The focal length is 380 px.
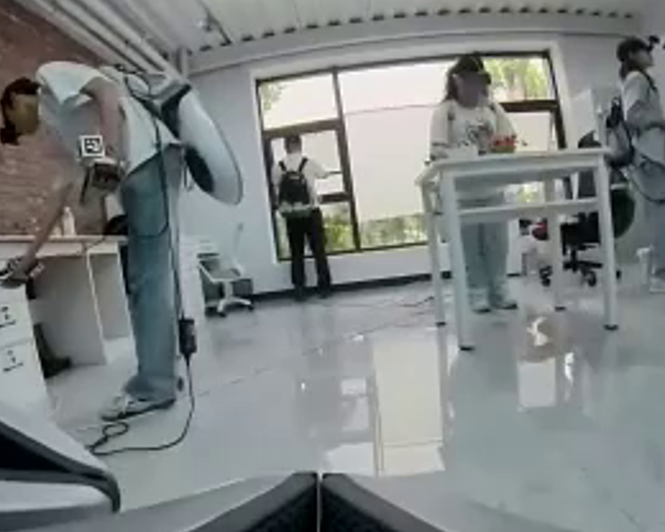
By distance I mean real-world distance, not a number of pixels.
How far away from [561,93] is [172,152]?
4563 mm

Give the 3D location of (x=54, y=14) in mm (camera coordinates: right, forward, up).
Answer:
(-2021, 2224, 1898)

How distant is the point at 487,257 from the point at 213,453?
6.204 ft

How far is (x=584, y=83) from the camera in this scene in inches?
151.91

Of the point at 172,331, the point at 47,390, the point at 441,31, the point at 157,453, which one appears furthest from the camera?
the point at 441,31

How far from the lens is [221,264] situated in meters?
3.907

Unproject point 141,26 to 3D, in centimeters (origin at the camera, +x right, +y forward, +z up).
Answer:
(-184.6, 327.2, 237.6)

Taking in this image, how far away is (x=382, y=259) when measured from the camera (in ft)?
13.700

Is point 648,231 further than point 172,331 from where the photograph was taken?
Yes

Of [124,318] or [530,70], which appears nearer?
[124,318]

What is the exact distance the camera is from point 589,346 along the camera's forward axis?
1.333 meters

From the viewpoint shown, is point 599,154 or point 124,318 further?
point 124,318

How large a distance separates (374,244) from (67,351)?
3.255m

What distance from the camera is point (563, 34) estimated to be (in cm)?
380.4

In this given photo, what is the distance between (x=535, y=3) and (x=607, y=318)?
152.59 inches

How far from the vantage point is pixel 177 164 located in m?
1.271

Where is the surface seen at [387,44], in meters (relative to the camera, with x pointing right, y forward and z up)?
(0.615, 4.019, 2.474)

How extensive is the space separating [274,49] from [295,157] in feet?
4.471

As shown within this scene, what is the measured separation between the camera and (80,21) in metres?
2.457

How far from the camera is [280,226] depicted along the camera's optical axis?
429.4cm

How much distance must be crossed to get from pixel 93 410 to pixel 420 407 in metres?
1.207

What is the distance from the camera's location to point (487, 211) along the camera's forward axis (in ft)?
5.115

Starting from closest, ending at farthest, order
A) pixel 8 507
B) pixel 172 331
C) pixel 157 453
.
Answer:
pixel 8 507 → pixel 157 453 → pixel 172 331
